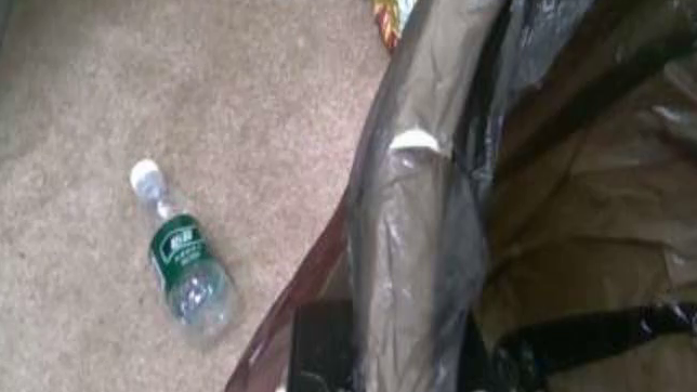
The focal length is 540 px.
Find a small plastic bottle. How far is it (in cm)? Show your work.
Location: (195, 281)
Edge pixels: (135, 166), (219, 333)
Span in pixels = √((219 - 135)² + (333 - 166)²) = 187 px
Actual span ≈ 19.6 cm
Distance = focal length × actual span / span in pixels = 540 × 19.6 / 187 = 56.6 cm
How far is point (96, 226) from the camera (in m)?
0.64
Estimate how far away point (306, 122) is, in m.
0.67
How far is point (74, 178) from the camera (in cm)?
66.5
